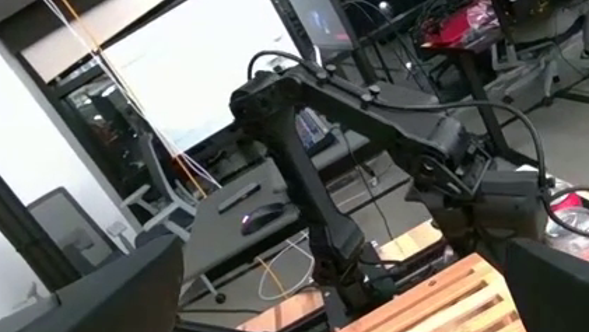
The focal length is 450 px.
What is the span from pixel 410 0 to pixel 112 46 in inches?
86.50

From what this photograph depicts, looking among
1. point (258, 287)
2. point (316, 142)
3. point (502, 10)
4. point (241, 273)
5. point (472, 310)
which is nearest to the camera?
point (472, 310)

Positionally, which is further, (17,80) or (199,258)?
(17,80)

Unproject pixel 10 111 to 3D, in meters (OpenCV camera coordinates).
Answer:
(-2.018, -0.386, 3.293)

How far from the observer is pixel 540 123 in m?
2.828

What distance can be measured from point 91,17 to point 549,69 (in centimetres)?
330.2

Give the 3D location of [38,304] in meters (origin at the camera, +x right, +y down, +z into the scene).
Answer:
(-0.040, 0.022, 0.071)

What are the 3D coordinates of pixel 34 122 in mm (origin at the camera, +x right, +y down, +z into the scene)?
(-1896, -315, 3373)

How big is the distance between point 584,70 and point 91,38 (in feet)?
11.532

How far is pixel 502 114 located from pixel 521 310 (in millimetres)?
3471

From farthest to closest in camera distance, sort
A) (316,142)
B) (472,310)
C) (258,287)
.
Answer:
(258,287)
(316,142)
(472,310)

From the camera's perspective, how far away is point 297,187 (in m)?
0.666

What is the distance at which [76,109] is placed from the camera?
355.4 cm

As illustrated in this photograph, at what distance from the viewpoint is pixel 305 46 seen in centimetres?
330.2

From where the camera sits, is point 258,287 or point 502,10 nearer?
point 502,10

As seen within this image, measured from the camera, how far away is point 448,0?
272.6 centimetres

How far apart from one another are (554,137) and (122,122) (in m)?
3.037

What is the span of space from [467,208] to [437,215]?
0.037 m

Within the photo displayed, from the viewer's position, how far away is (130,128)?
358.6cm

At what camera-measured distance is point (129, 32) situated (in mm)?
3343

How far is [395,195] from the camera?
301.8 cm

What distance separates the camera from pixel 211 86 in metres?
3.295
